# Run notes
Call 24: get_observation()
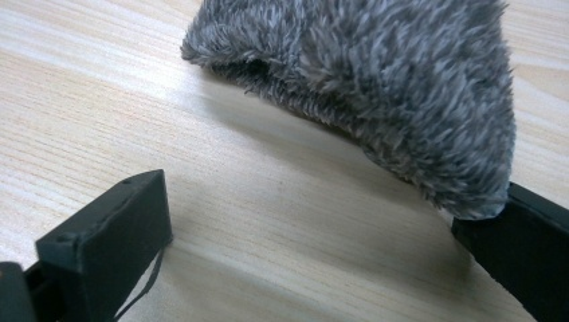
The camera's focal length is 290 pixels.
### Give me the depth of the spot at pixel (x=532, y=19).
135 mm

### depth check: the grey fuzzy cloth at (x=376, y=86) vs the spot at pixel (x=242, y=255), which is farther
the spot at pixel (x=242, y=255)

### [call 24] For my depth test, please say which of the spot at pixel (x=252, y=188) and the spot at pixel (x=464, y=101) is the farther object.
the spot at pixel (x=252, y=188)

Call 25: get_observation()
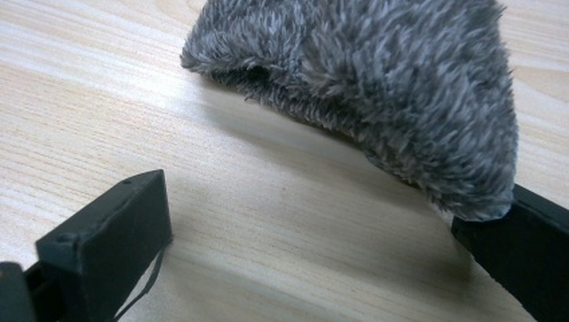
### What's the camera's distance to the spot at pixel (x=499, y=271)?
71 mm

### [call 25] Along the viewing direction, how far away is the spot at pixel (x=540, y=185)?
105 mm

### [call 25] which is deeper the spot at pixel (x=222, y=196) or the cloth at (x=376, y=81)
the spot at pixel (x=222, y=196)

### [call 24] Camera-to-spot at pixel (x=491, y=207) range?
62 mm

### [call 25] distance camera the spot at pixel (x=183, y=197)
105 mm

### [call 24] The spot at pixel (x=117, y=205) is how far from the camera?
62 mm

